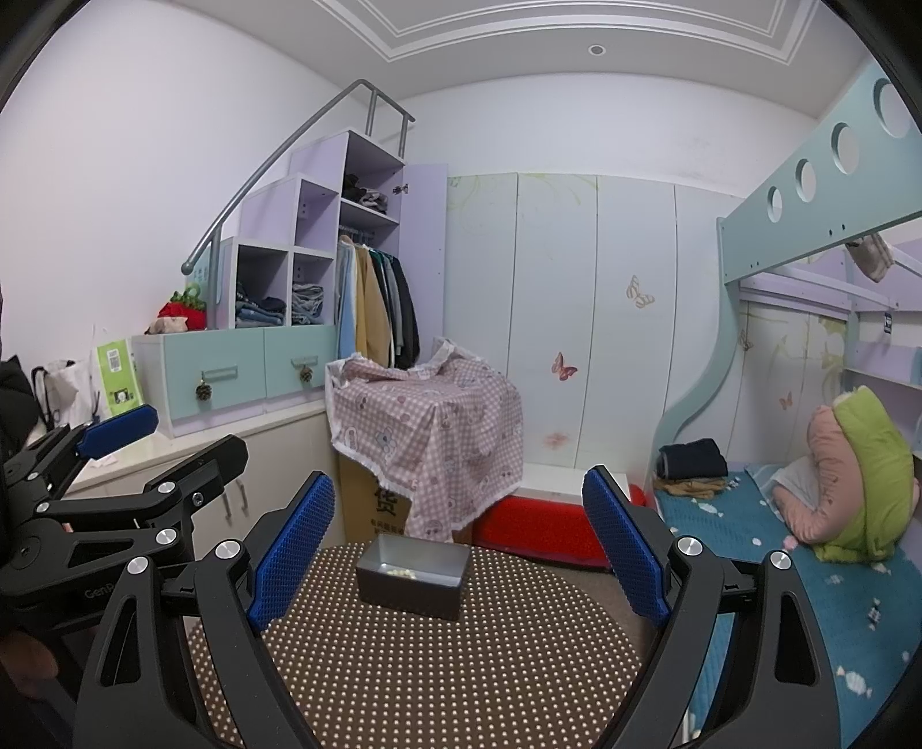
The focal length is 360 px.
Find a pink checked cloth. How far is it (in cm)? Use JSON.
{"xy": [437, 430], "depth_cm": 107.6}
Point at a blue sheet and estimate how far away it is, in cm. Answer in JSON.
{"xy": [737, 524], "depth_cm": 94.2}
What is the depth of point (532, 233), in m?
1.610
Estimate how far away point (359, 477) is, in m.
1.274
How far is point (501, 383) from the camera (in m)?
1.529
